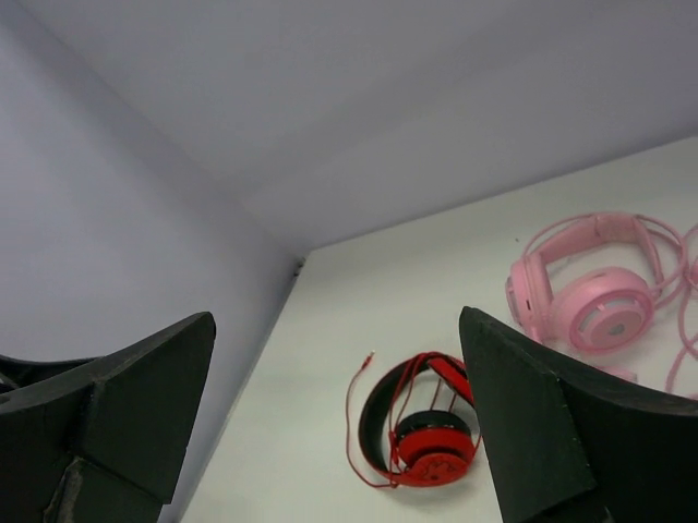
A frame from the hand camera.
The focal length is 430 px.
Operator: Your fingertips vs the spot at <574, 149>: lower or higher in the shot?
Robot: lower
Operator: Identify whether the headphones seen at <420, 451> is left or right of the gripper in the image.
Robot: right
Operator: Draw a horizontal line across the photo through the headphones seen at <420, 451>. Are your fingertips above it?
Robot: yes
